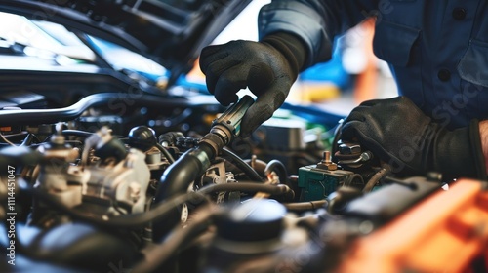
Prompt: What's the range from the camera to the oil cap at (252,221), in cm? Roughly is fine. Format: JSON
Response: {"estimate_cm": 68}

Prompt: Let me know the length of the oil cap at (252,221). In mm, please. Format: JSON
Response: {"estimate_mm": 68}

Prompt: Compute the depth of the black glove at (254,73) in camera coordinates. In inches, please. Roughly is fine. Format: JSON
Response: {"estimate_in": 46}

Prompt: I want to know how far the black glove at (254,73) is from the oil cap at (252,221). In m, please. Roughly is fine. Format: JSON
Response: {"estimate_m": 0.53}

